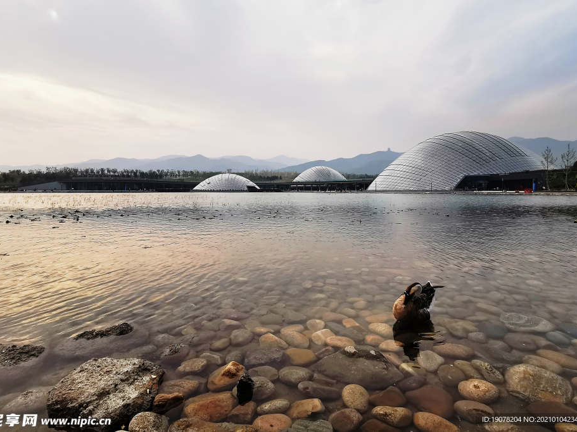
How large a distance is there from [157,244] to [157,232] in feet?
15.4

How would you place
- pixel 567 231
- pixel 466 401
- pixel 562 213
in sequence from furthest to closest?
pixel 562 213, pixel 567 231, pixel 466 401

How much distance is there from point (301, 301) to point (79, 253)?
38.6 feet

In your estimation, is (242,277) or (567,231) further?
(567,231)

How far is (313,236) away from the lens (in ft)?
59.5

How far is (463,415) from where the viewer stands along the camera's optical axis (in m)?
3.91

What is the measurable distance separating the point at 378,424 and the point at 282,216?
27.2 meters

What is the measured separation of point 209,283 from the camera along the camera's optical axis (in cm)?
963

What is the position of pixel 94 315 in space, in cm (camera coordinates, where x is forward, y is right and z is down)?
(737, -489, 252)

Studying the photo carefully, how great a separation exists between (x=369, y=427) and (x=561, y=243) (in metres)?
17.0

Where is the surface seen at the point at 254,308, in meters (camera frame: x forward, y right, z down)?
(7.64, -0.89, 2.51)

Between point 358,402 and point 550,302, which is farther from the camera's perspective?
point 550,302

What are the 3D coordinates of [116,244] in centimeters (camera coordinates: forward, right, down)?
(1586, -935, 157)

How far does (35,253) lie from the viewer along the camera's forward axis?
13.8 meters

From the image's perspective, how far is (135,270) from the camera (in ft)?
36.5

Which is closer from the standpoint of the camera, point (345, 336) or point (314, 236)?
point (345, 336)

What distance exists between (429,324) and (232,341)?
4531 mm

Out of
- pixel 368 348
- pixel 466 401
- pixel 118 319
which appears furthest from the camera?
pixel 118 319

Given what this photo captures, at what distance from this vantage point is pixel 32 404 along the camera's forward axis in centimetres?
432

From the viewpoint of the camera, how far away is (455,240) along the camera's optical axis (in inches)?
634

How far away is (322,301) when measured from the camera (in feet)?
26.3

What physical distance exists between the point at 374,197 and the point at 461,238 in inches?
2415

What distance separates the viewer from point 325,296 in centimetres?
832
